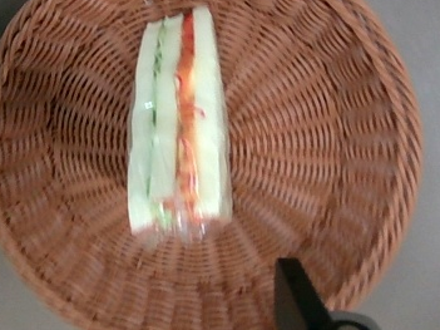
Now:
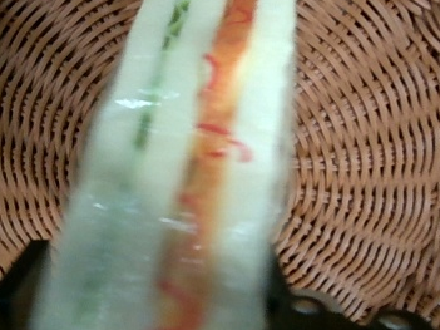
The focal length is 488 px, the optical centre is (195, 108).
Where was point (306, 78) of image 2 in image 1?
[243, 77]
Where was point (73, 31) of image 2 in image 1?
[104, 84]
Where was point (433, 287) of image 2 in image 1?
[350, 182]
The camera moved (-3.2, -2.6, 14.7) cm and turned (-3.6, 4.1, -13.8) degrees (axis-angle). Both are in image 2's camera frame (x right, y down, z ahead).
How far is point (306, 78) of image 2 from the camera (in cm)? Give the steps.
Same point in image 1: (243, 77)
Lens distortion: small
Corrected for the turn = (243, 77) rotated by (3.6, -4.1, 13.8) degrees = (218, 55)
Shift in x = 218 - 306 = -88 px
Pixels from centre = 218 - 195 = 23 px
Depth = (focal length * move right - pixels from centre * move ahead) / shift = (488 * (-3.2) - 23 * 14.7) / (-88) = (-1561.6 - 338.1) / (-88) = -1899.7 / (-88) = 21.6 cm
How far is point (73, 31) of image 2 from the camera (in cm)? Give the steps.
Same point in image 1: (104, 84)
Lens distortion: small
Corrected for the turn = (104, 84) rotated by (3.6, -4.1, 13.8) degrees = (79, 27)
Shift in x = 79 - 73 = 6 px, too small to triangulate
Estimated depth ~ 21.5 cm
